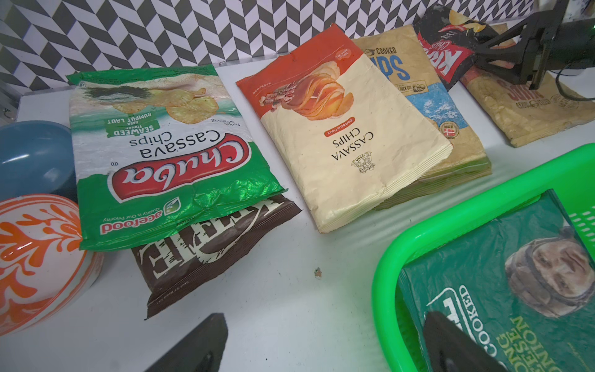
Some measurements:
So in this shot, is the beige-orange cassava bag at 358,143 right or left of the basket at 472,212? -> left
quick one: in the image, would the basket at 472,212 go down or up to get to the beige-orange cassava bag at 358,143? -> up
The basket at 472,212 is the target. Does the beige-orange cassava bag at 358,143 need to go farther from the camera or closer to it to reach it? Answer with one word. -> closer
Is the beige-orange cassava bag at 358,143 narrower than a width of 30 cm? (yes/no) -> Yes.
